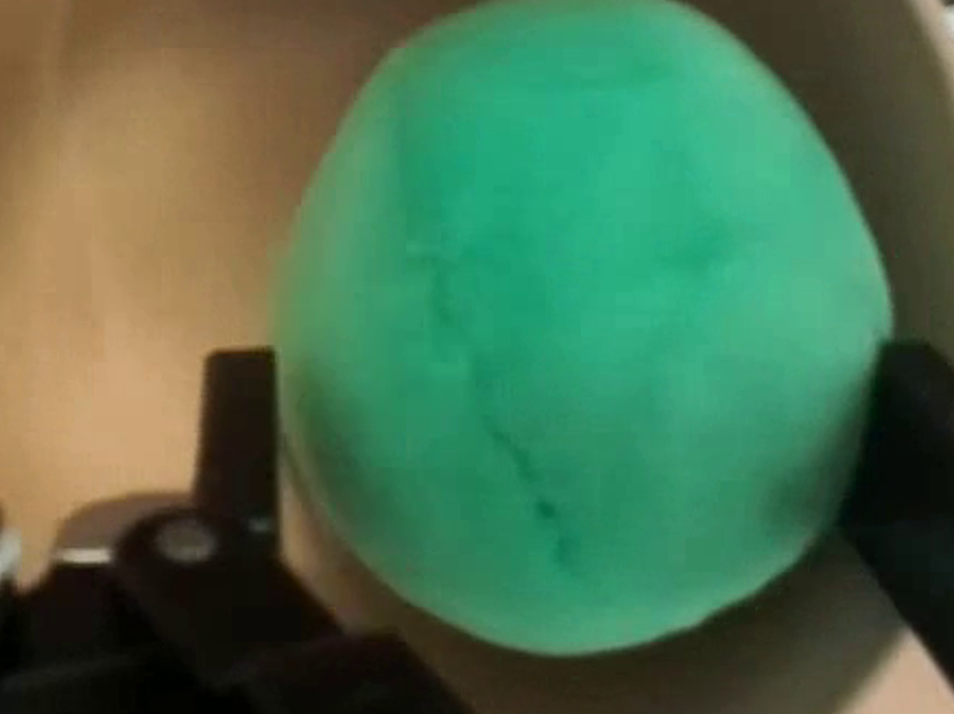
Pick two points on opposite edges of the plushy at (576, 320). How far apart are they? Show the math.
True size: about 6.0 cm
Edge pixels: (293, 233), (861, 408)
Size in the image = sqrt((861 - 293)^2 + (408 - 233)^2) = 594 px
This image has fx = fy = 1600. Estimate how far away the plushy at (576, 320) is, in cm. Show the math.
Distance from the camera = focal length * true size / size in the image = 1600 * 6.0 / 594 = 16.2 cm
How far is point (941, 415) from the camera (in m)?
0.15
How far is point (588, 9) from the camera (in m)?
0.17
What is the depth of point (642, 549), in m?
0.15
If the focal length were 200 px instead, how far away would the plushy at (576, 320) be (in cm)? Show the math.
Distance from the camera = focal length * true size / size in the image = 200 * 6.0 / 594 = 2.0 cm
